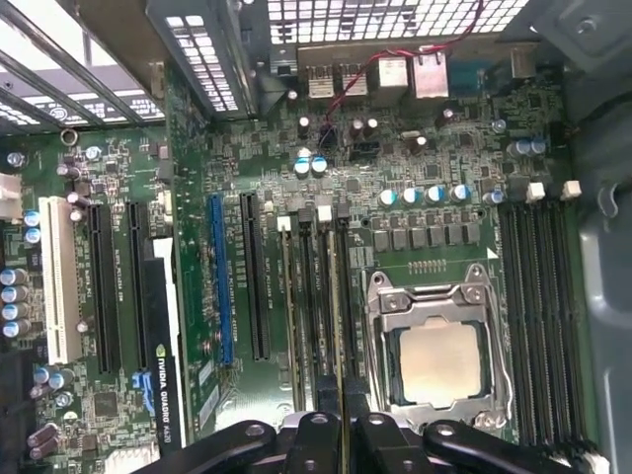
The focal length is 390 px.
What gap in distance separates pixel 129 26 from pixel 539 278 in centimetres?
22.9

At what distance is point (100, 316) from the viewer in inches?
8.12

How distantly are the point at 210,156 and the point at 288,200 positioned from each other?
0.050 metres

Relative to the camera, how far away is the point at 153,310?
0.145m

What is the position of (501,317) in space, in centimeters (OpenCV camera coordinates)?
(10.6, 4.2, 22.0)

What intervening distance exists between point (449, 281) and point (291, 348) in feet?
0.310

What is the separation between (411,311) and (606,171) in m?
0.126

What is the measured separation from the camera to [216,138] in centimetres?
21.8

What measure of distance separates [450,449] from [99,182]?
8.26 inches

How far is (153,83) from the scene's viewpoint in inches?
5.94

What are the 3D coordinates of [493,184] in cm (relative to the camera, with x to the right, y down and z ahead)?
(10.1, -3.3, 22.1)

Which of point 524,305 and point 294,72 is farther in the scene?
point 524,305

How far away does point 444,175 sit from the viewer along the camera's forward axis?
22.2 cm

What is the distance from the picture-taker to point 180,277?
14.5 centimetres

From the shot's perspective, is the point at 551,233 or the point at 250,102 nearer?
the point at 250,102

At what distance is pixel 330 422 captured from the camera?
4.61 inches

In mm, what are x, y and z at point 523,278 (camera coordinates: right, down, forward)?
(119, 21, 220)

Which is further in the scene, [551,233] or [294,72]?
[551,233]

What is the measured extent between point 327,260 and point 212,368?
0.259 feet

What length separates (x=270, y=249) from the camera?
21.5cm

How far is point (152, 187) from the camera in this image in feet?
0.706
